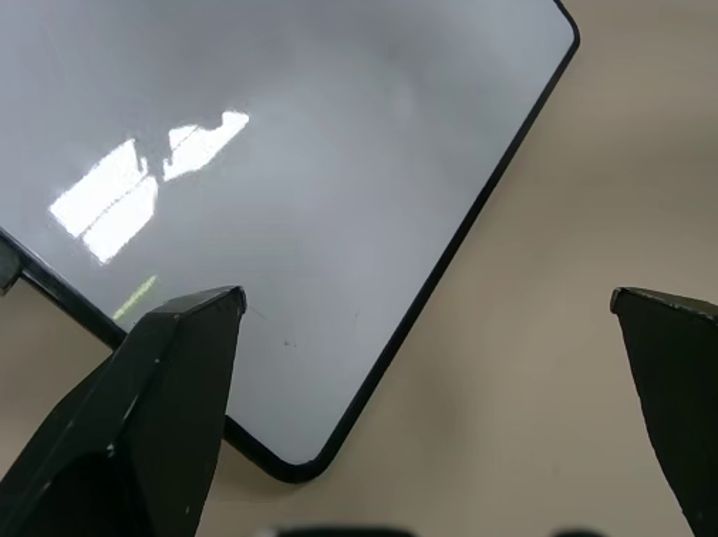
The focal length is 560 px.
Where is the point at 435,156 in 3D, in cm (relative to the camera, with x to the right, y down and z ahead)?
(3.0, -4.4, 22.0)

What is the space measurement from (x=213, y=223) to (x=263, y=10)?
0.261ft

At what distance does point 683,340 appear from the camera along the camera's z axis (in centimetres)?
8.0

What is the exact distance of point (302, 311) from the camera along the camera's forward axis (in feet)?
0.570

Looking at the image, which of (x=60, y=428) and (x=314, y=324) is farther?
(x=314, y=324)

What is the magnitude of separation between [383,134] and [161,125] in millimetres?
80

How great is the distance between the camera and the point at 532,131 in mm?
266

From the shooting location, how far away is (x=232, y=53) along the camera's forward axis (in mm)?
179

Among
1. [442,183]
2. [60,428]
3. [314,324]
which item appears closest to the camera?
[60,428]

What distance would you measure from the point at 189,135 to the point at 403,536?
141 mm

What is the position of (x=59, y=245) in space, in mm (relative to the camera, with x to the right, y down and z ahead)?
(-75, -6, 143)

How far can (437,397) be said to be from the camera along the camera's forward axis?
0.186 meters

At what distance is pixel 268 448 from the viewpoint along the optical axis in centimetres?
15.8

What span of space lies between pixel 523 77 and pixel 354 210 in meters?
0.129

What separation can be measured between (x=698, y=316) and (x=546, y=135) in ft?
0.676

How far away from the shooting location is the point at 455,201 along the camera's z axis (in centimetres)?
22.0

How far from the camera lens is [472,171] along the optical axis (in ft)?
0.751

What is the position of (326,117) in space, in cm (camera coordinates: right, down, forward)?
(-1.1, -5.3, 19.5)

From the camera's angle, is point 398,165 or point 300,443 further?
point 398,165

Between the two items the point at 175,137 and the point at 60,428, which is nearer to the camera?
the point at 60,428

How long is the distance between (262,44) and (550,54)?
0.541ft

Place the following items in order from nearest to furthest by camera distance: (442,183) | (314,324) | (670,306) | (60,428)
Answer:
(60,428), (670,306), (314,324), (442,183)

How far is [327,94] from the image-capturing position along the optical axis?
197mm
